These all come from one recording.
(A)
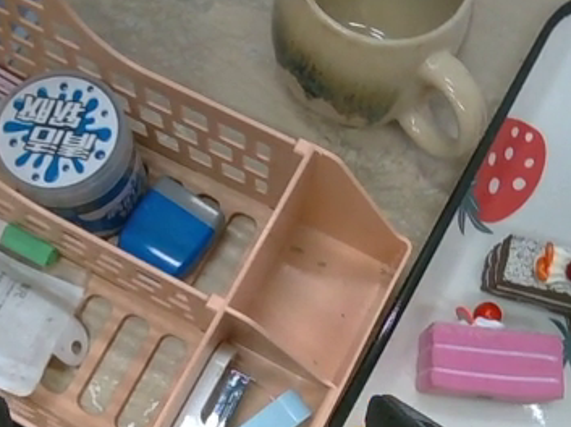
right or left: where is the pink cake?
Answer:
right
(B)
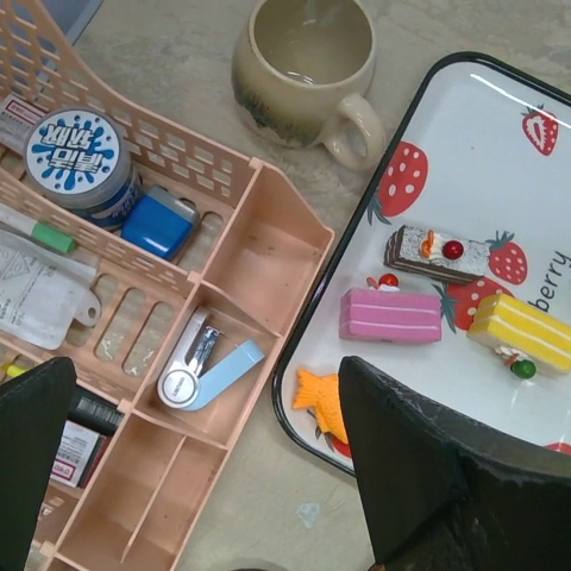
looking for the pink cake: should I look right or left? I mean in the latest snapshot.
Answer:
right
